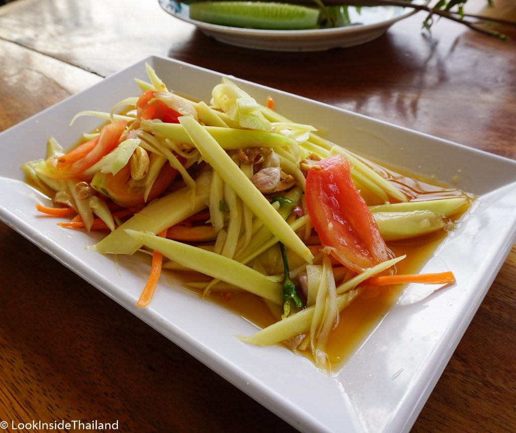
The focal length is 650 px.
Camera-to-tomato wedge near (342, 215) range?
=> 10.1 inches
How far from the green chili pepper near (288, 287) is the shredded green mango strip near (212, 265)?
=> 1.2 inches
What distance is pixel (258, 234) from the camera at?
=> 10.3 inches
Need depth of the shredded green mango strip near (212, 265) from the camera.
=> 9.7 inches
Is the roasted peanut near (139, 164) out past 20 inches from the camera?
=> No
